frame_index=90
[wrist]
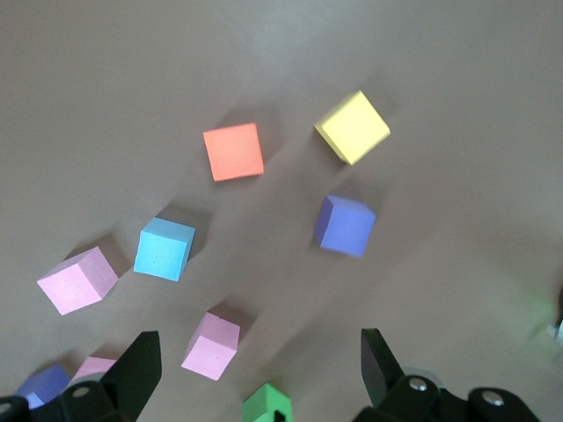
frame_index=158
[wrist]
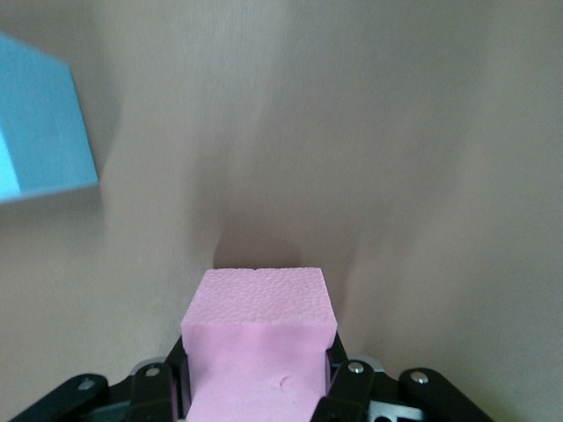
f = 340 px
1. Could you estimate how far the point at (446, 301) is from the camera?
19.8 centimeters
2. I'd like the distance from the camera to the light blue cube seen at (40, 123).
13.8 centimeters
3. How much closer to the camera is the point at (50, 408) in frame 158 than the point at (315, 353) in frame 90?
48.2 centimeters
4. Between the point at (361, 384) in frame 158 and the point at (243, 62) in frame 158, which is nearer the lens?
the point at (361, 384) in frame 158
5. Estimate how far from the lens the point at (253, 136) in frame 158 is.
17.8 centimeters
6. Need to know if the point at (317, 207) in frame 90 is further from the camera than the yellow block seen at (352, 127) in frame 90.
yes
